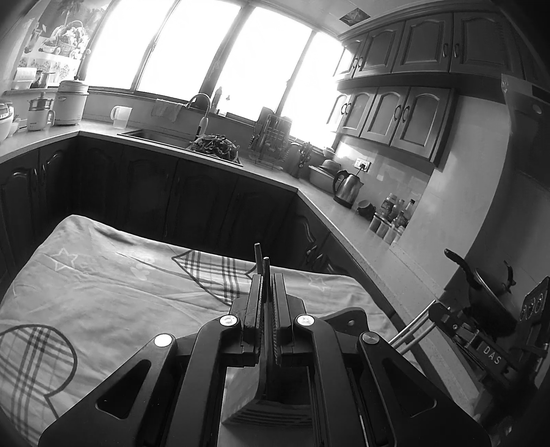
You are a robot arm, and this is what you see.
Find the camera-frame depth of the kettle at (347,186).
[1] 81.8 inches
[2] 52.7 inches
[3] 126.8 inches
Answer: [2] 52.7 inches
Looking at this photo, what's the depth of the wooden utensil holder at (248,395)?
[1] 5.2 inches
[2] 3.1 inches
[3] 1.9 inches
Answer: [1] 5.2 inches
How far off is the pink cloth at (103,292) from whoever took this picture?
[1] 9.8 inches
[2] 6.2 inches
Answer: [1] 9.8 inches
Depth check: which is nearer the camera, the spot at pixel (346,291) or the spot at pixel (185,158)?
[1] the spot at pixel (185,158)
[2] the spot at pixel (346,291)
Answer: [2] the spot at pixel (346,291)
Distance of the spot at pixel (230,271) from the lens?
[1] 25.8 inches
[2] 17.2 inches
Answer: [2] 17.2 inches
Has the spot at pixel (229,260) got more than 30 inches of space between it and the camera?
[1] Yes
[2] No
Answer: [2] No
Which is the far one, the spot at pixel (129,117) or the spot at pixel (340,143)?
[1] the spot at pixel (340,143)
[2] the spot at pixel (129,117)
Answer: [1] the spot at pixel (340,143)
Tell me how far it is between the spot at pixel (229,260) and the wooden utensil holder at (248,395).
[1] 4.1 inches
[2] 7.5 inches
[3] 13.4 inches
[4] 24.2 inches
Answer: [3] 13.4 inches
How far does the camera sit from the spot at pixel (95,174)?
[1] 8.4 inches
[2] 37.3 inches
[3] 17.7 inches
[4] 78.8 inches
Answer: [2] 37.3 inches
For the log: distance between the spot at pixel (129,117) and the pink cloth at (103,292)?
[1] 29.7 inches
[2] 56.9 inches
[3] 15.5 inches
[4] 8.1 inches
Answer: [2] 56.9 inches
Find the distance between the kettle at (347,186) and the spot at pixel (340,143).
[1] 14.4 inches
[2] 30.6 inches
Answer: [2] 30.6 inches
